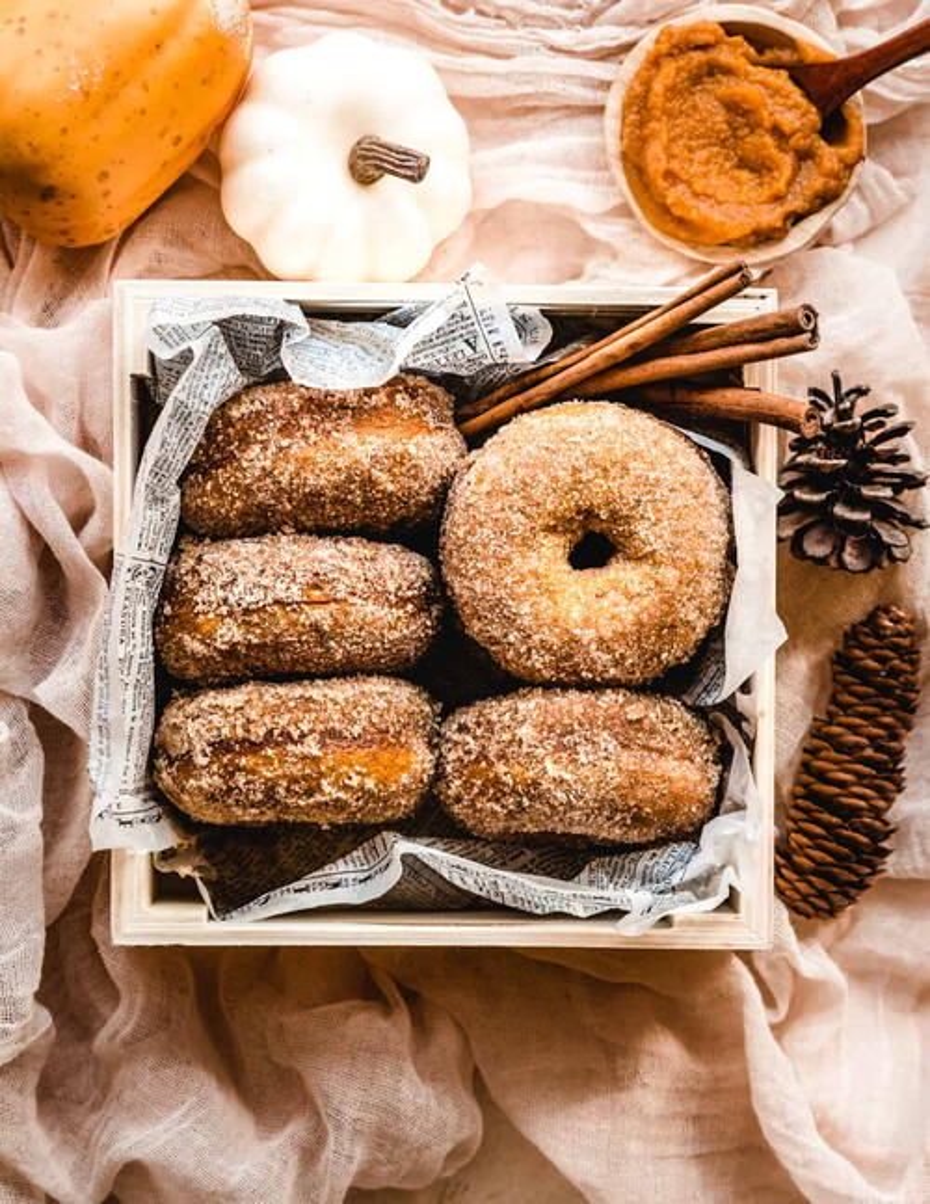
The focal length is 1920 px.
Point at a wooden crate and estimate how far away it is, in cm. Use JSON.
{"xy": [190, 918], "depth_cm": 56.5}
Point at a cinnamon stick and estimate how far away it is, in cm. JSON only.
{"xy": [607, 348], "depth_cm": 57.3}
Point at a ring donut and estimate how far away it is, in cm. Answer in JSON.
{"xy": [586, 544], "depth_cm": 58.8}
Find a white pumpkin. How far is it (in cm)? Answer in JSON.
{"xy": [345, 162], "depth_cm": 61.3}
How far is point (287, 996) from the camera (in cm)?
63.0
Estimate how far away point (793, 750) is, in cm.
62.6
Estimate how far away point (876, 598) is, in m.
0.62
